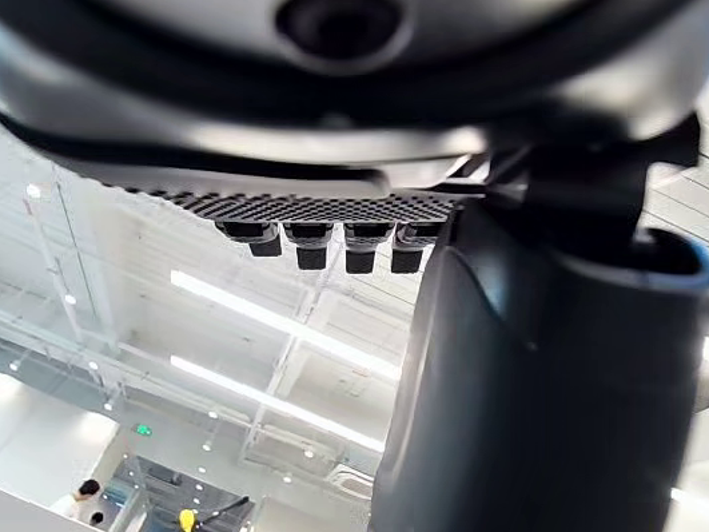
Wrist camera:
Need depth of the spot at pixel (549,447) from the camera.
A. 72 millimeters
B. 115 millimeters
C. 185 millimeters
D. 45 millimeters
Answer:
D. 45 millimeters
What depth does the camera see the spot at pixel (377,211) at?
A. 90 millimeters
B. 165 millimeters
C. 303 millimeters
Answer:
A. 90 millimeters
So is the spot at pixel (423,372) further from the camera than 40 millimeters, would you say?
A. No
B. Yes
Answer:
B. Yes
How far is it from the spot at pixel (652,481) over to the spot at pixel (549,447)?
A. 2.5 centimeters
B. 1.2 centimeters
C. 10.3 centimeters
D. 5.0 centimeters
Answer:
B. 1.2 centimeters
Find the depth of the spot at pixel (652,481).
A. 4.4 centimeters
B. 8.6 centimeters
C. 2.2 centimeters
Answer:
A. 4.4 centimeters
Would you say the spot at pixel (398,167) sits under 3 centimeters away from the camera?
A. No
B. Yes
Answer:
A. No
